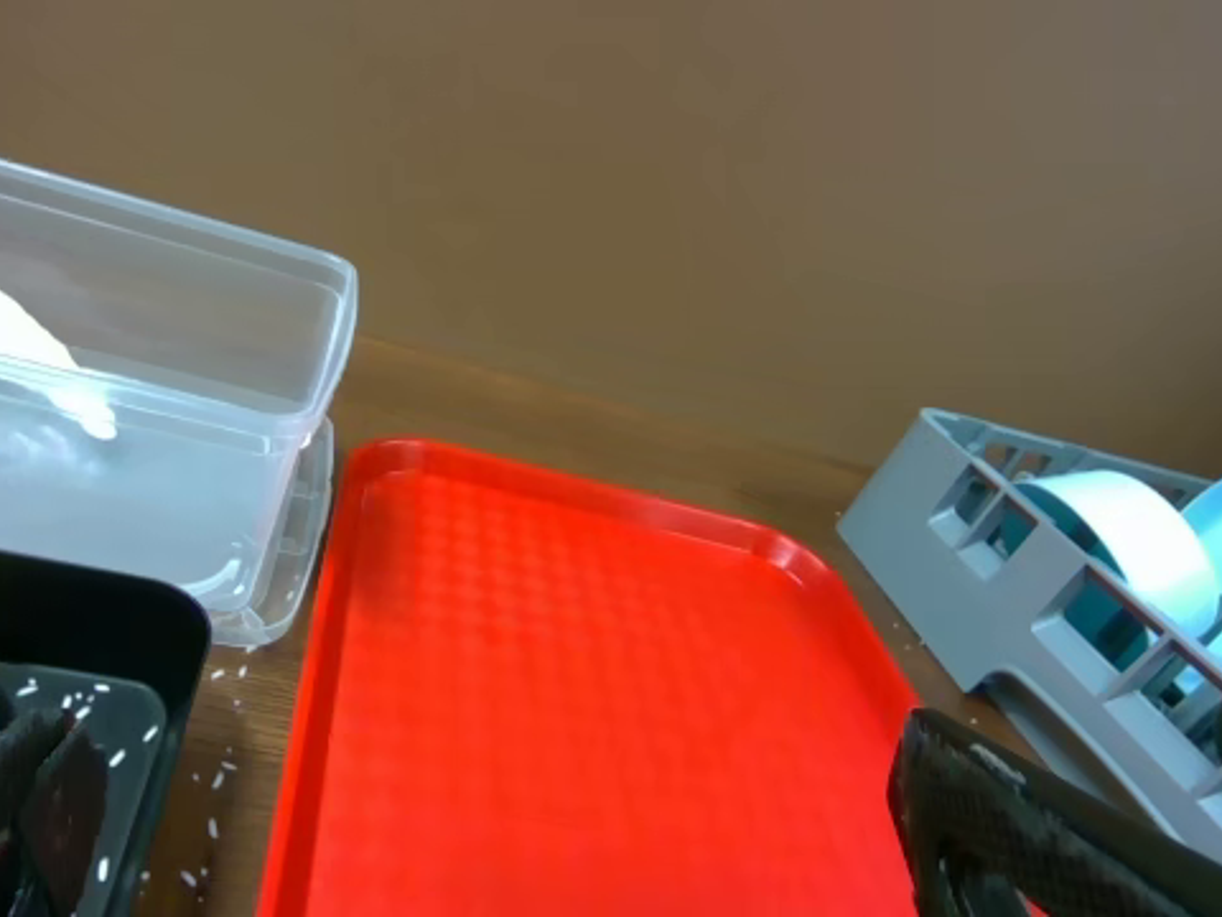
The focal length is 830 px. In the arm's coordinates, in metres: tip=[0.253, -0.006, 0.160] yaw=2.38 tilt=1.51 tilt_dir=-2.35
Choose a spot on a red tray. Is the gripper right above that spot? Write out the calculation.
Red tray: at (607, 699)
Spot straight below the gripper: below the image
Offset right in the image ≈ 0.106 m
Offset up in the image ≈ 0.199 m
Image right, in the arm's axes = (cos(yaw), sin(yaw)) = (cos(2.38), sin(2.38)) = (-0.724, 0.690)
Image up, in the arm's axes = (-sin(yaw), cos(yaw)) = (-0.690, -0.724)
Move = offset right × image right + offset up × image up = 0.106 × (-0.724, 0.690) + 0.199 × (-0.690, -0.724) = (-0.214, -0.071) m
New position = tip + move = (0.253, -0.006) + (-0.214, -0.071) = (0.039, -0.077) m
Length of the move = √((-0.214)² + (-0.071)²) = 0.225 m
Lined up (within 0.02 m)? 0.225 ≥ 0.02, so no
